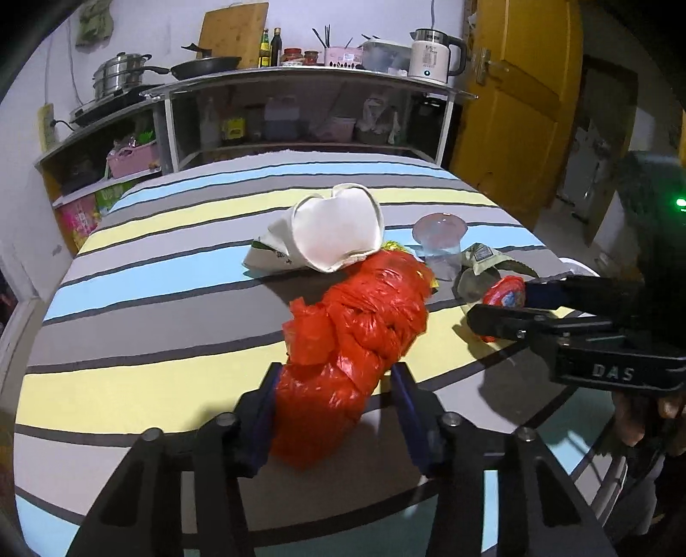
The direct distance between the yellow door near (x=515, y=107) and the striped table near (x=129, y=274) works out to 145.6 centimeters.
From the white paper cup near (x=339, y=234) to the spot at pixel (x=417, y=514) it is 13.7 centimeters.
Measured from the camera, the white paper cup near (x=339, y=234) is 12.4 centimeters away.
Along the camera's viewing axis, the yellow door near (x=515, y=107) is 77.3 centimeters out.
Of the striped table near (x=129, y=274) and the crumpled red plastic bag near (x=347, y=347), the one sitting further away is the striped table.
The z-distance from the camera to the spot at pixel (x=417, y=514) is 8.5 centimeters.
For the spot at pixel (x=282, y=467) versus the spot at pixel (x=490, y=368), closer to the camera is the spot at pixel (x=282, y=467).
